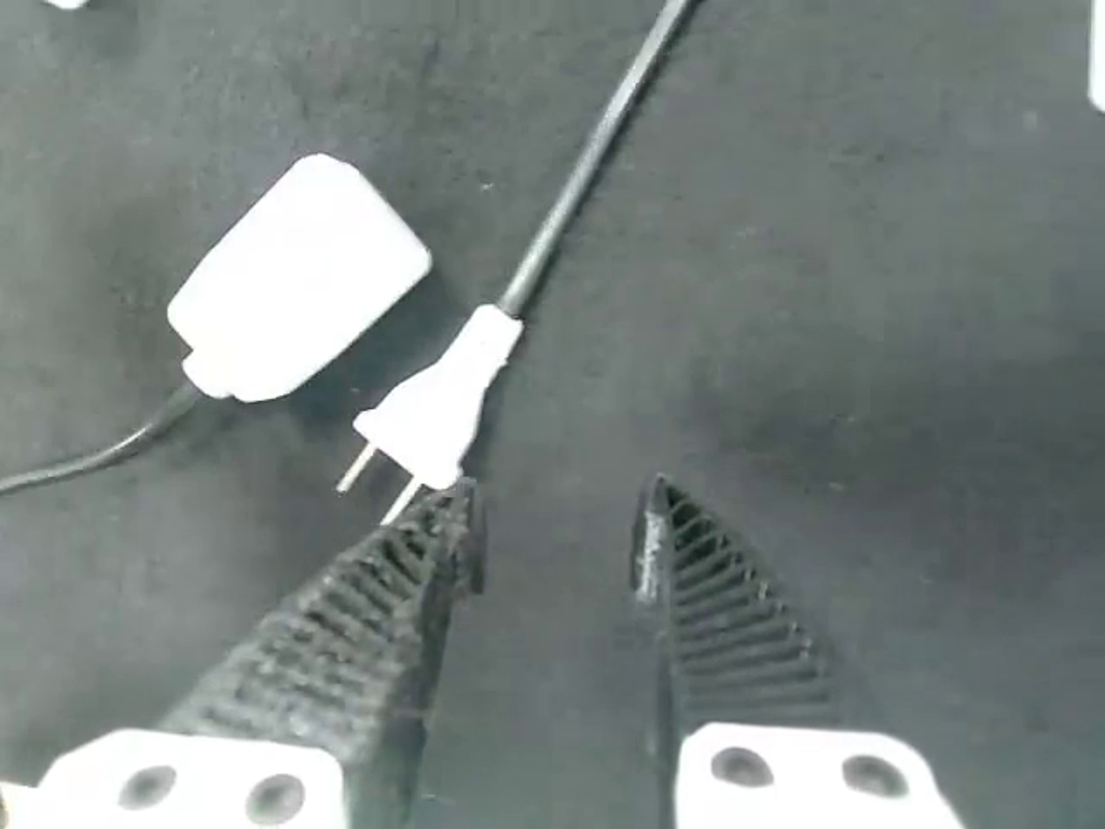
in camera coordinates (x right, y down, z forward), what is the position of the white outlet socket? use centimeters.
(-4.9, -2.5, 15.7)
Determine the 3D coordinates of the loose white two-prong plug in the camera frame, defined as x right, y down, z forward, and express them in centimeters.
(-2.4, 0.1, 16.6)
